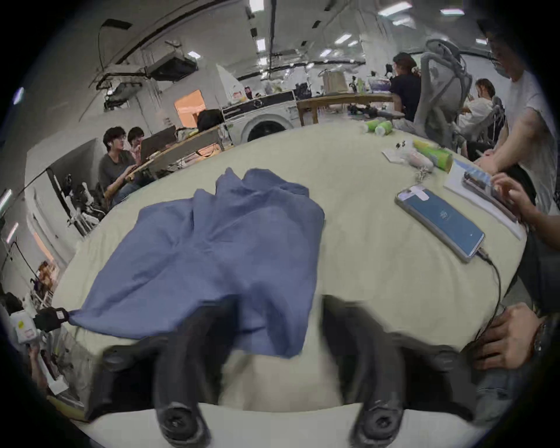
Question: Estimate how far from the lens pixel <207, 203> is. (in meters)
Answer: Somewhere near 0.282 m.

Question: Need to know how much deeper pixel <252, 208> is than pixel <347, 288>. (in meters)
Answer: Looks like 0.100 m.

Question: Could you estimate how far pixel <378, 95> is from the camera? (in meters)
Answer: Depth: 0.983 m.

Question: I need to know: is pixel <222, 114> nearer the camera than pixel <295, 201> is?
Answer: no

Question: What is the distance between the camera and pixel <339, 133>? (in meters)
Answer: Roughly 0.606 m.

